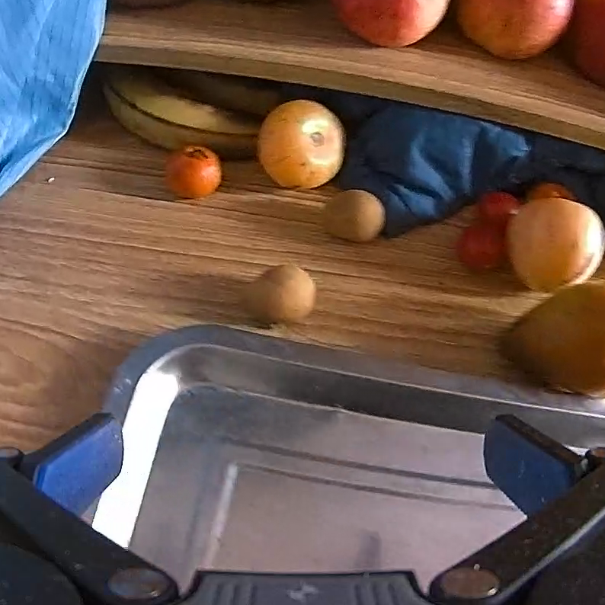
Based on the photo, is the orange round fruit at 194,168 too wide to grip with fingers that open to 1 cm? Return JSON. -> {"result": true}
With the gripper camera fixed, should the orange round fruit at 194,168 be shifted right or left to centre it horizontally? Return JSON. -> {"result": "right"}
